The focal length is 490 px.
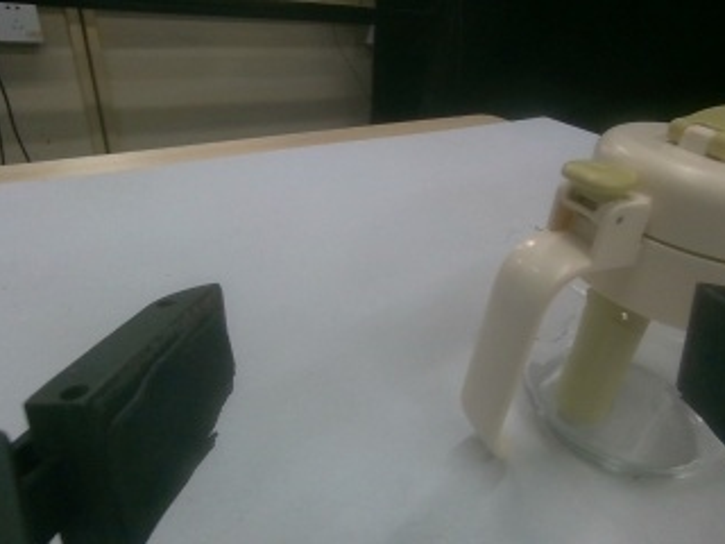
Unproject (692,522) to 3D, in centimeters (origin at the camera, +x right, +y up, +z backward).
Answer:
(11.8, -9.0, -16.5)

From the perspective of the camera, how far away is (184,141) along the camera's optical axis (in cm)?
151.0

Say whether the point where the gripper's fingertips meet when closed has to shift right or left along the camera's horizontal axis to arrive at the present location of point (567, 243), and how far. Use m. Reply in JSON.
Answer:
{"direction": "right", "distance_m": 0.040}

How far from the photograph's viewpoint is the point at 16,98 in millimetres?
1210

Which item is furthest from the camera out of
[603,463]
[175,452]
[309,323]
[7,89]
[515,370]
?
[7,89]

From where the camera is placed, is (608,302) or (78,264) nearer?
(608,302)

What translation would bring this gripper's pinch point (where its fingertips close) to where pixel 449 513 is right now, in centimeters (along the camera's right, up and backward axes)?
(1.1, -7.5, -5.3)

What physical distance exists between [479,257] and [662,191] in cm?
18.7

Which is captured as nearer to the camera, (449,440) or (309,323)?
(449,440)

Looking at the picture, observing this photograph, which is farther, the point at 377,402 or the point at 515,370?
the point at 377,402

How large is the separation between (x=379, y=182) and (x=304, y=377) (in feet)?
0.760

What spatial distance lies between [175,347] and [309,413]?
133mm

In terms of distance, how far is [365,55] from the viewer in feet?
5.808

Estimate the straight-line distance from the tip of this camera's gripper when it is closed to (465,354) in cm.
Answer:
13.1

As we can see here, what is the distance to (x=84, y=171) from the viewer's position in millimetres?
431

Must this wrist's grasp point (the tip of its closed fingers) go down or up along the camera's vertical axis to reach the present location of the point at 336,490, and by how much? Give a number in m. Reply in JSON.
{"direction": "down", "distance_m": 0.068}

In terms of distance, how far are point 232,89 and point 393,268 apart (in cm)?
140.6

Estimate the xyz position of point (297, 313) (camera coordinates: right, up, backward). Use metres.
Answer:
(-0.032, -0.021, -0.254)

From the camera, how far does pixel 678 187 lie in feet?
0.418

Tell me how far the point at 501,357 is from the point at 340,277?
0.147 meters

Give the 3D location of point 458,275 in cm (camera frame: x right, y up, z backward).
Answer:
(5.9, -0.2, -29.7)

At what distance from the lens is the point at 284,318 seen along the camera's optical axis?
249 mm

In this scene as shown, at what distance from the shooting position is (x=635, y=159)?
0.448ft

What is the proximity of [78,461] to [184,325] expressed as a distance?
23 millimetres

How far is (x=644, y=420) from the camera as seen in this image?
205 millimetres

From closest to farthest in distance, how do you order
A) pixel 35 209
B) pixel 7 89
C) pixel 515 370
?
pixel 515 370 → pixel 35 209 → pixel 7 89

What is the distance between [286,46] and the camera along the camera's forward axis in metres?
1.564
